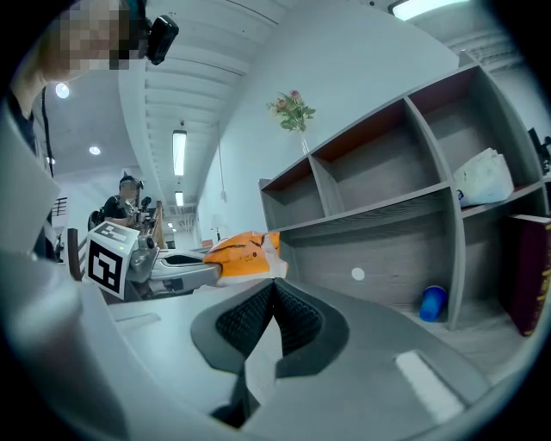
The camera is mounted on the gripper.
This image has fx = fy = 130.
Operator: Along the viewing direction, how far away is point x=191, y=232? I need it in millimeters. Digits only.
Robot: 3337
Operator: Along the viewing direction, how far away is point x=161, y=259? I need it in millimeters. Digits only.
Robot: 150
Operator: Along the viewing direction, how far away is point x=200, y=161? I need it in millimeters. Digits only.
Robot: 2377
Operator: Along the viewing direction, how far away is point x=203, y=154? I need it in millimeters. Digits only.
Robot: 2236
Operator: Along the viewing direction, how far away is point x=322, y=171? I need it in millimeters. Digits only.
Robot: 406
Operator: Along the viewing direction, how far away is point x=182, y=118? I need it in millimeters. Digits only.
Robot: 1369
